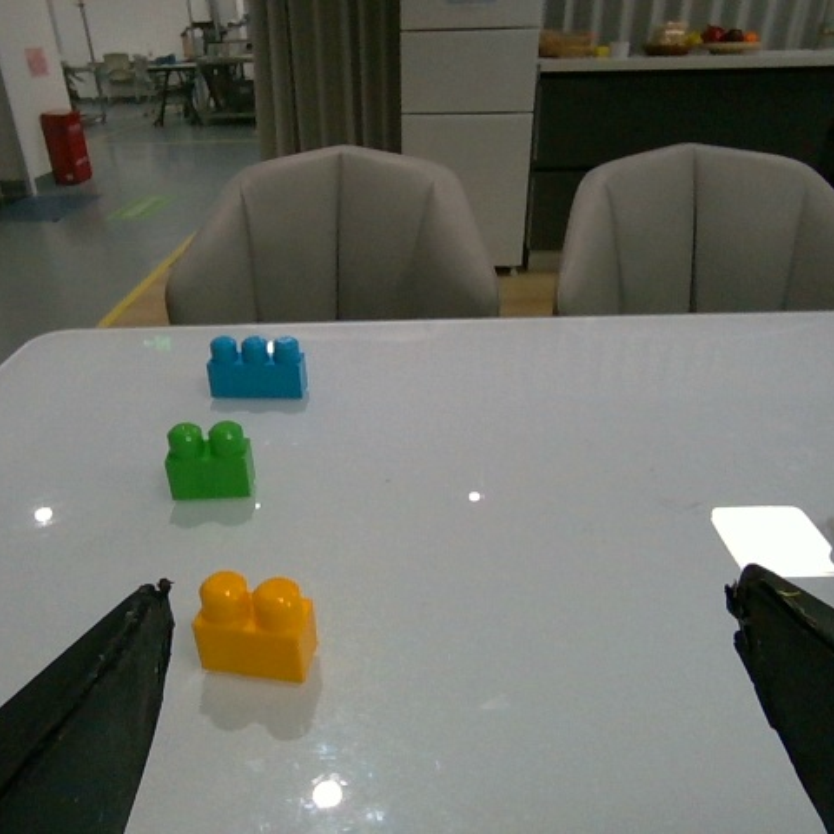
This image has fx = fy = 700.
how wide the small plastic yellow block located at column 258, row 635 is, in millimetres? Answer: About 67 millimetres
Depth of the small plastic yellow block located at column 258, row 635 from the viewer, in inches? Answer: About 15.1 inches
